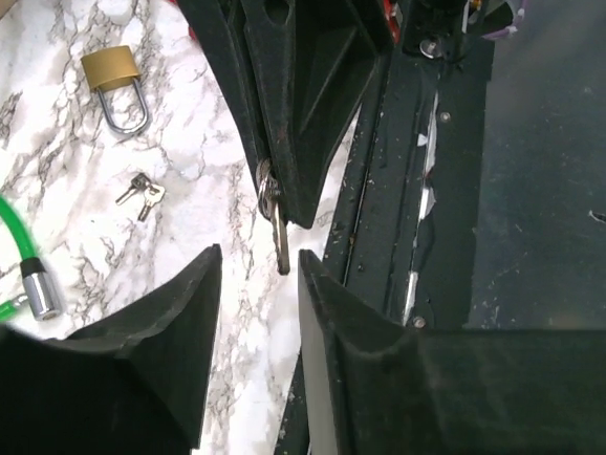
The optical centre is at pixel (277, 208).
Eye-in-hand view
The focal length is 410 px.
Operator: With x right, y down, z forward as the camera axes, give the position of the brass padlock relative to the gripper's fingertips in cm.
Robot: (-18.2, -17.7, 31.1)
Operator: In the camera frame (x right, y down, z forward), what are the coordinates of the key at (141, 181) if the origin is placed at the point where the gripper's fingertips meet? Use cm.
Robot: (-13.7, -4.7, 28.1)
